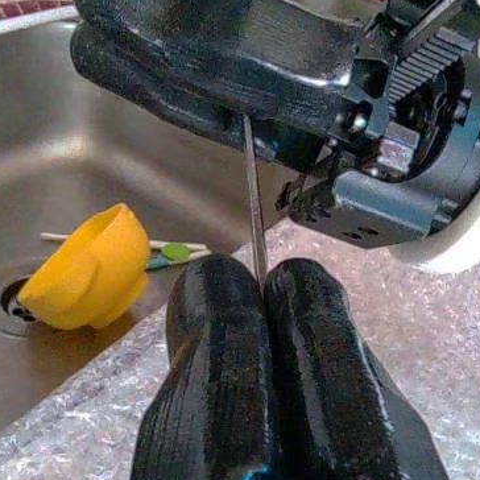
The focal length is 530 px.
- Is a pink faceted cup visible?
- No
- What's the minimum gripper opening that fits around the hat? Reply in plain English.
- I can't find the hat in this picture.
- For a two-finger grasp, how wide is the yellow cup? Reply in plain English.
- Approximately 101 mm.
